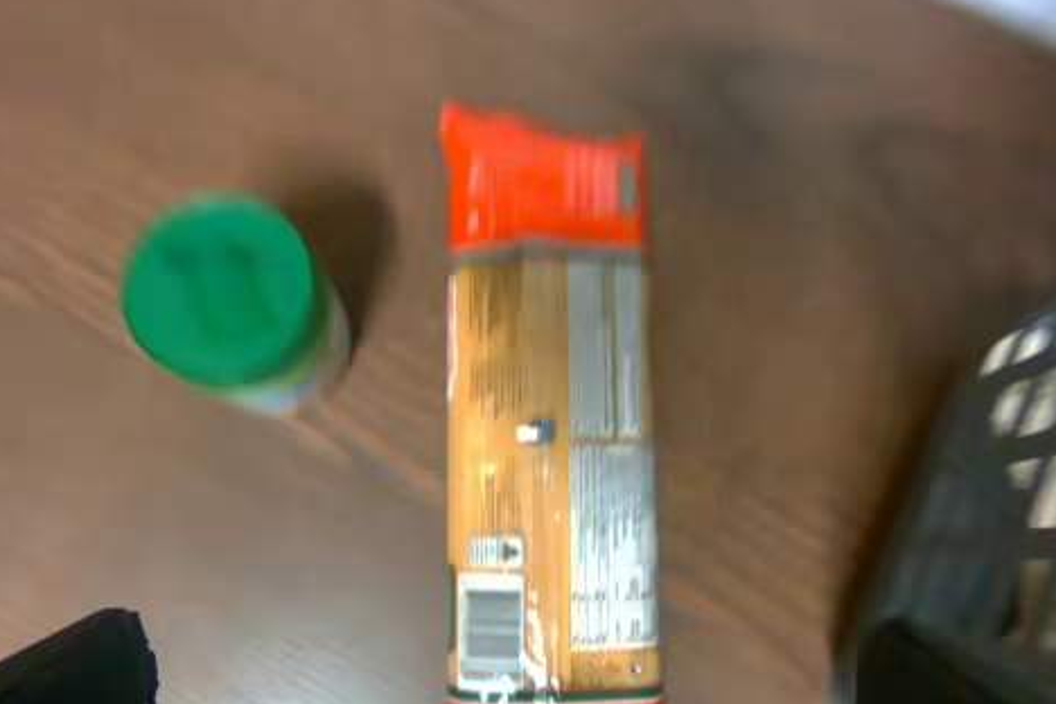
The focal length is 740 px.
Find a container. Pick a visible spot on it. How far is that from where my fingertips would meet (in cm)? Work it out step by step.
Where the fingertips would meet: pixel (494, 653), depth ~ 9.5 cm
Container: pixel (233, 310), depth ~ 24.9 cm
Ahead = object depth - fingertip depth = 24.9 - 9.5 = 15.4 cm
Right of the fingertips ~ -9.0 cm
Down from the fingertips ~ -6.2 cm
Distance = sqrt(ahead**2 + right**2 + down**2) = sqrt(15.4**2 + (-9.0)**2 + (-6.2)**2) = 18.9 cm
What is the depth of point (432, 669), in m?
0.311
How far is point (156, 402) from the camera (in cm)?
32.4
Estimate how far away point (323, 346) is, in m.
0.278
